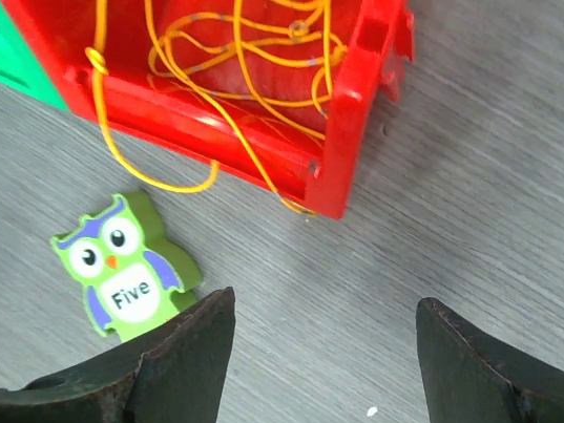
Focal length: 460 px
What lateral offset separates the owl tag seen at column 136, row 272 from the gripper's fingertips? left: 8.7 centimeters
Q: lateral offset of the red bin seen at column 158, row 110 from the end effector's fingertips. left: 6.0 centimeters
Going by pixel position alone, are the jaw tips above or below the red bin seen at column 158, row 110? below
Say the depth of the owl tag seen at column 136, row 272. approximately 20.8 centimeters
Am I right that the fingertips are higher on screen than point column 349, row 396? yes
